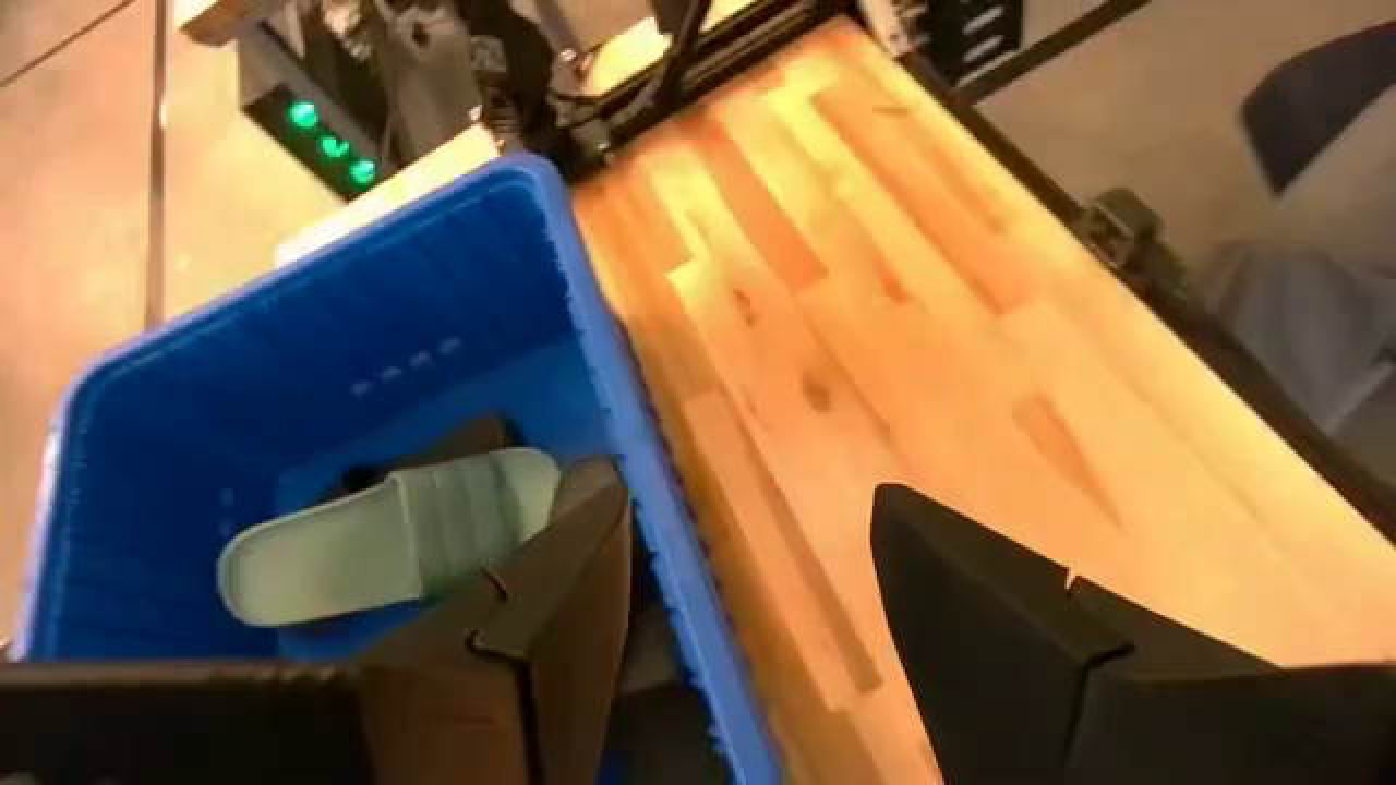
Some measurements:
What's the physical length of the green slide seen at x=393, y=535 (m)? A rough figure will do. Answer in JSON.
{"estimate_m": 0.29}
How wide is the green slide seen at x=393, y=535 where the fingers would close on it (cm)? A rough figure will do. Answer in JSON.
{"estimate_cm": 10}
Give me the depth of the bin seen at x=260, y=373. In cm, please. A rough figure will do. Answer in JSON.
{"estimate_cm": 61}
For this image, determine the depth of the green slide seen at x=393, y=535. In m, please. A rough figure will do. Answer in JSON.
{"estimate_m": 0.56}
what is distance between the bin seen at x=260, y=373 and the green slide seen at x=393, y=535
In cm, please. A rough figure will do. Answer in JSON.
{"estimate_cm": 19}
